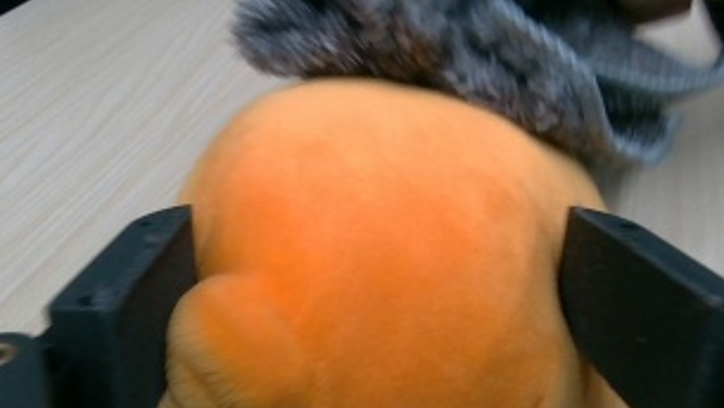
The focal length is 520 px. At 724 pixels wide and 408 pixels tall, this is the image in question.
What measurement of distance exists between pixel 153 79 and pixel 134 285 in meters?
0.318

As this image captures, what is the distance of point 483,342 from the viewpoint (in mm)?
87

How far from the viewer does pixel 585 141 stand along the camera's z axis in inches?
5.40

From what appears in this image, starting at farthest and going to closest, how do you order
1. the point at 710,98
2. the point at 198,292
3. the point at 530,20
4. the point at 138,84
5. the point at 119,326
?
the point at 138,84 > the point at 710,98 > the point at 530,20 > the point at 198,292 > the point at 119,326

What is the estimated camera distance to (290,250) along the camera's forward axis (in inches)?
3.48

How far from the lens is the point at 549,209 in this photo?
0.107 metres

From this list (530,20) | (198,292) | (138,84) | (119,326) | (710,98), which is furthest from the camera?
(138,84)

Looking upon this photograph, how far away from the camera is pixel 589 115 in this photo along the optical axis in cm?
13.3

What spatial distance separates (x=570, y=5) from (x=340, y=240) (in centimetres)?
11.1

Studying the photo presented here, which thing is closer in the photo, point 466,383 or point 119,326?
point 119,326

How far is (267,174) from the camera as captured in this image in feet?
0.312

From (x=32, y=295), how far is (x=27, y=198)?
2.95 inches

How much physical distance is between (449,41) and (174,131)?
0.213 metres

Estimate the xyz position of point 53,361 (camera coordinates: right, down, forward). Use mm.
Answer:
(-39, 20, 62)

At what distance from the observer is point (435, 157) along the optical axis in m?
0.105

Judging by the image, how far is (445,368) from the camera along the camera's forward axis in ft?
0.281

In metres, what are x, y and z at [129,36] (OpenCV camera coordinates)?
(-0.189, -0.136, 0.406)

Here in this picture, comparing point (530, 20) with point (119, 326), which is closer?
point (119, 326)

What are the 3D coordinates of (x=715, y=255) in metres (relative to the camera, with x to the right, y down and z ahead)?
(0.133, 0.019, 0.202)

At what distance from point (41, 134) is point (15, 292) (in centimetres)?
13.5

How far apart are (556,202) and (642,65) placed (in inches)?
2.84

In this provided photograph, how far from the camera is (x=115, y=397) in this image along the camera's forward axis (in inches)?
2.52

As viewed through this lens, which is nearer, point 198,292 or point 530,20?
point 198,292
